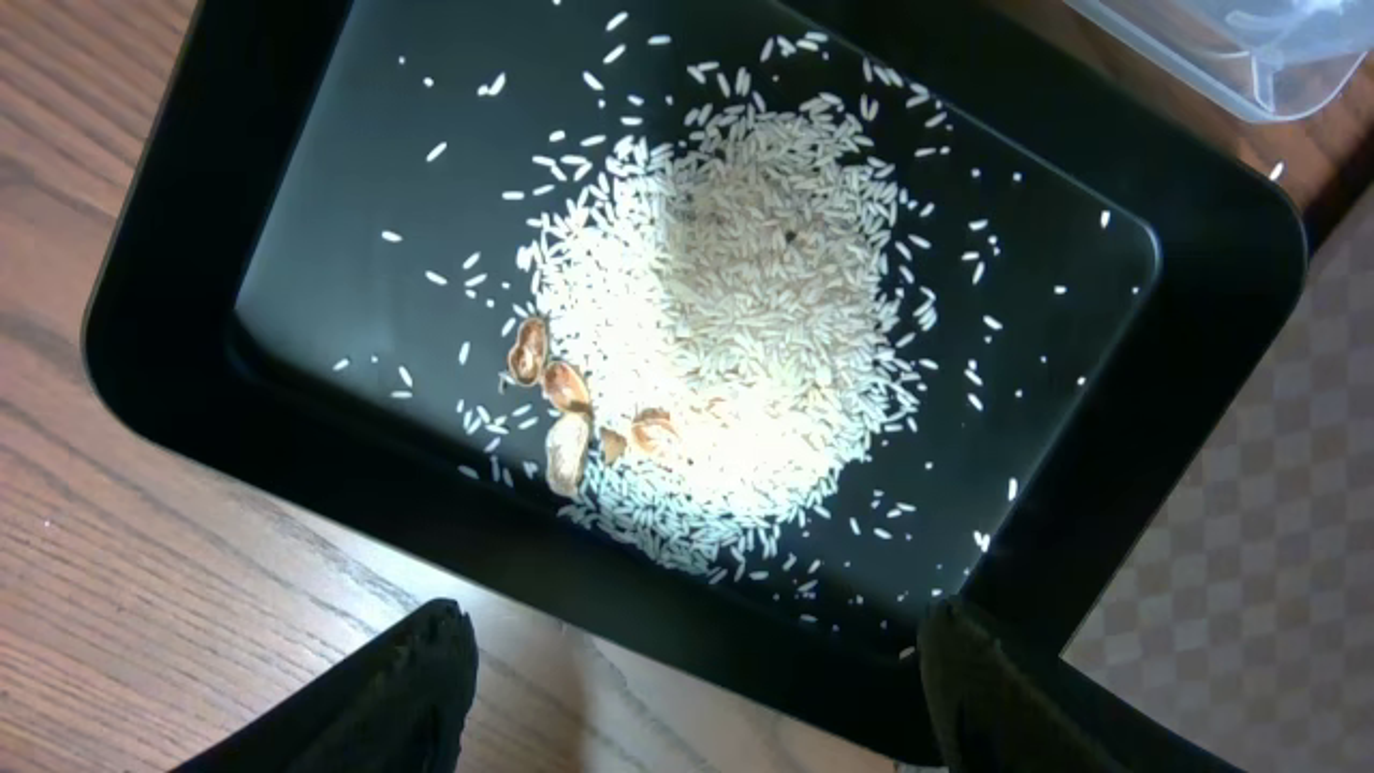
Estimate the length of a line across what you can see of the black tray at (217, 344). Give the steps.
Physical size ≈ 26.8 cm
Edges: (178, 69), (1172, 480)
Size in the image = √((1172 − 178)² + (480 − 69)²) = 1076 px
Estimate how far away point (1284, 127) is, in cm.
21.3
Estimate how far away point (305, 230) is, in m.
0.200
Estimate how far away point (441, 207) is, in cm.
20.1
